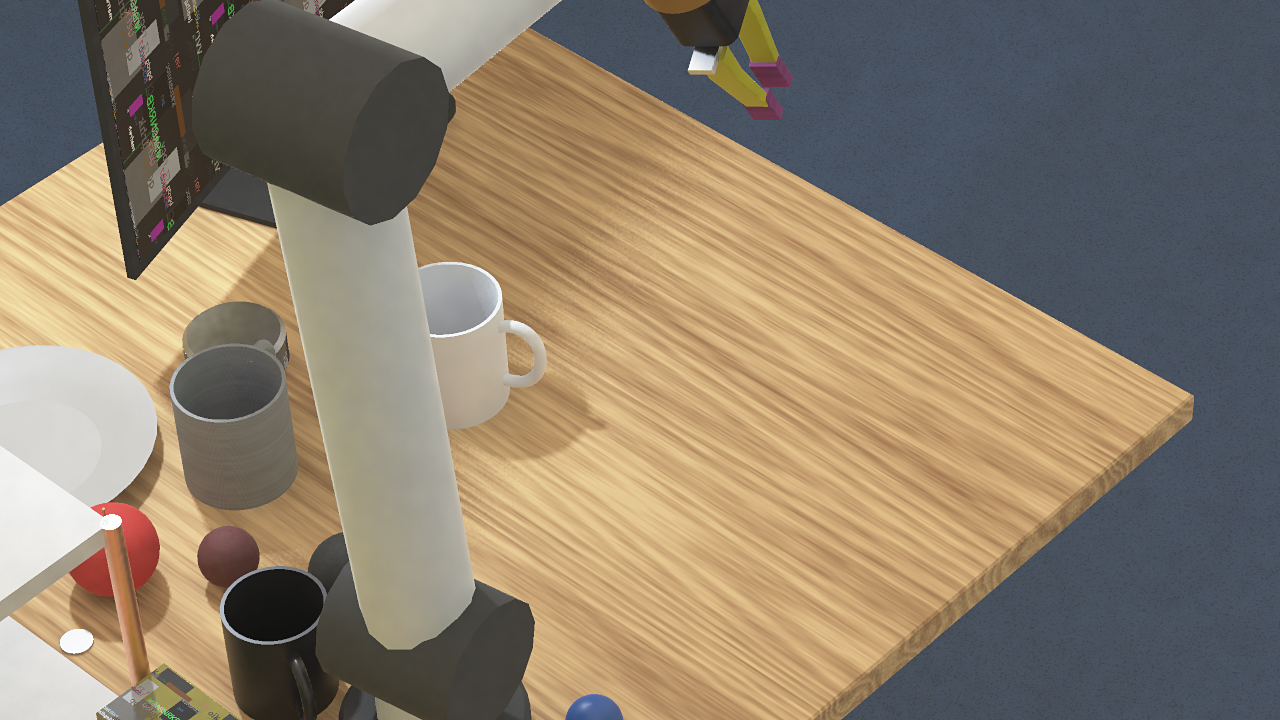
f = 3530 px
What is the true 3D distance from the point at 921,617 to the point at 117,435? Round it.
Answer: about 2 ft
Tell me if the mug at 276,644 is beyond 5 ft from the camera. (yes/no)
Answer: yes
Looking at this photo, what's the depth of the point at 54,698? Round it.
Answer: about 9 ft
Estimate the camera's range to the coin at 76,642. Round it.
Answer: about 9 ft
